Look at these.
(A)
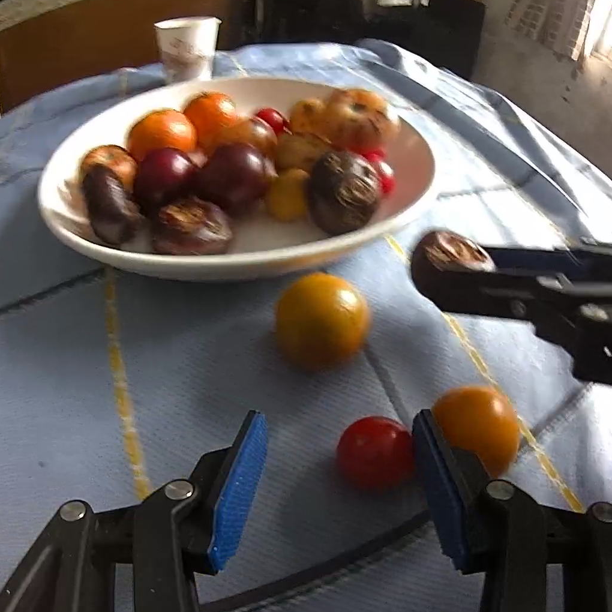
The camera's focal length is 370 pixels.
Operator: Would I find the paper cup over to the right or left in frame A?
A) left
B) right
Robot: A
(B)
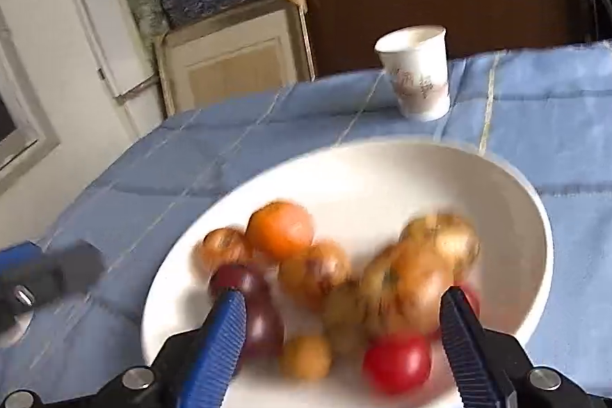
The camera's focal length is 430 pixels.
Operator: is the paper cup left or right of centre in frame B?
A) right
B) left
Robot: A
